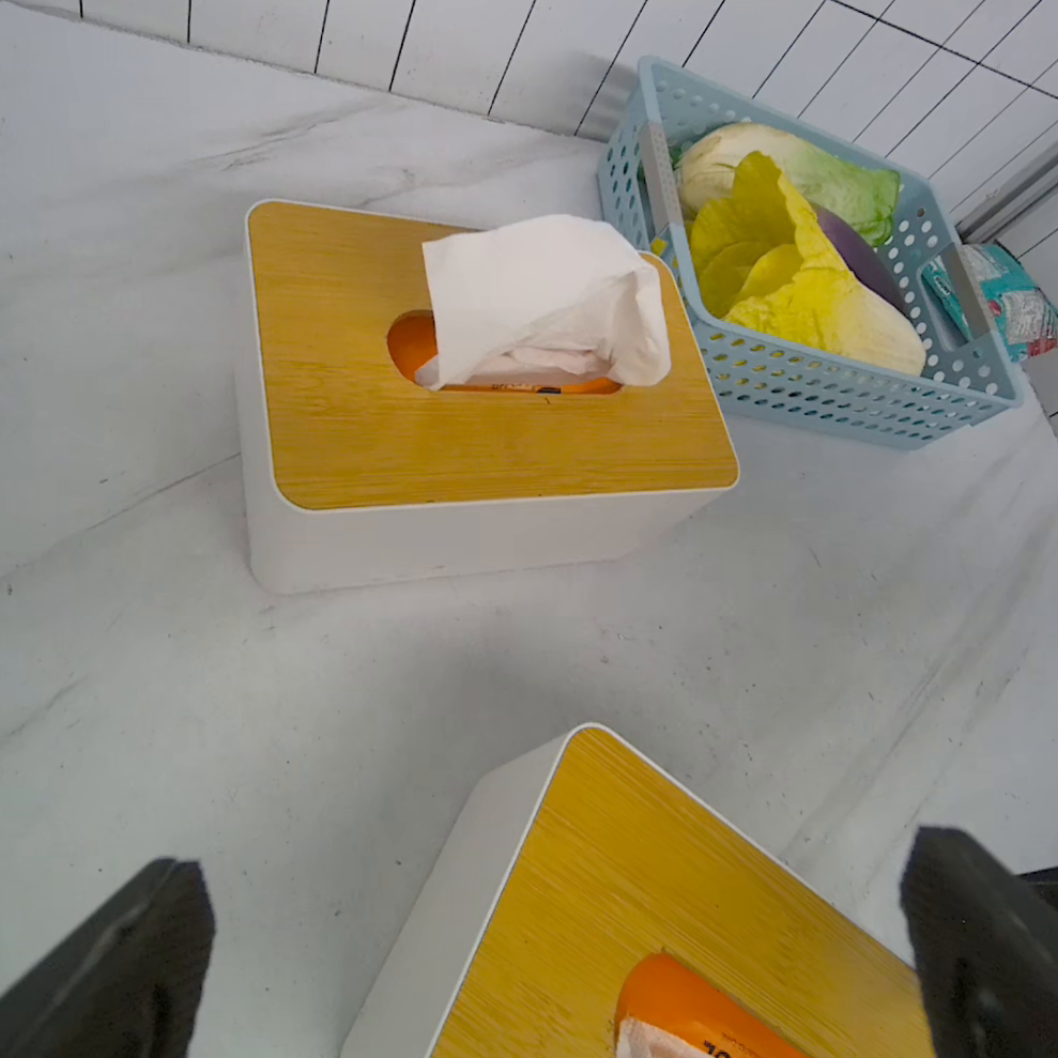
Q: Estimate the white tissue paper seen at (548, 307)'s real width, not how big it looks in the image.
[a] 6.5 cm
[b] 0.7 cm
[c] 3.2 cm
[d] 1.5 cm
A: a
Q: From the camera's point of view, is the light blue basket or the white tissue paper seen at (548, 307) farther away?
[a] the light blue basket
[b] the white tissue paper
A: a
